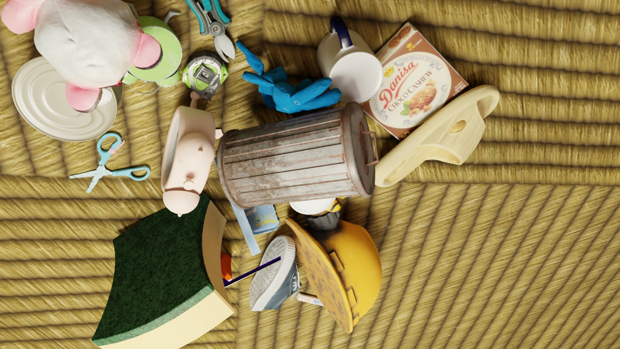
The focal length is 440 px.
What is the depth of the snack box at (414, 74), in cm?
72.2
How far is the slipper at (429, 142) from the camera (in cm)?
75.5
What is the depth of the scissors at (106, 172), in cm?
74.8
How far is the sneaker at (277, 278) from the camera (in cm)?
90.8
